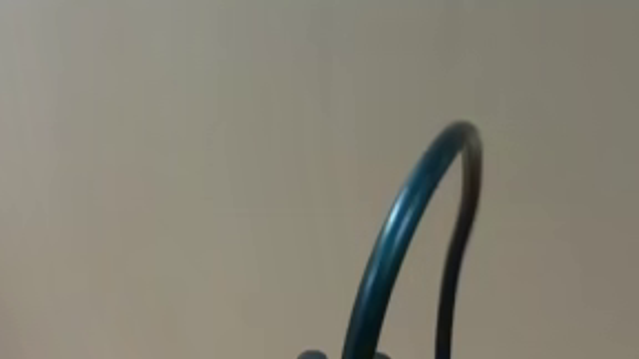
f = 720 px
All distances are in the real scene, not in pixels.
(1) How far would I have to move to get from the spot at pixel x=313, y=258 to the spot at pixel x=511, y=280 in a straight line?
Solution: My estimate is 6 in.
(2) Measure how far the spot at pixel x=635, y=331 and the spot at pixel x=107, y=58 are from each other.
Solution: Somewhere around 18 in.
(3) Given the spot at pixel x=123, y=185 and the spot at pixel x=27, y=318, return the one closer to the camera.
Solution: The spot at pixel x=123, y=185, I think.
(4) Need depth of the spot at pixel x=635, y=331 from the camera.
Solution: Close to 17 in.
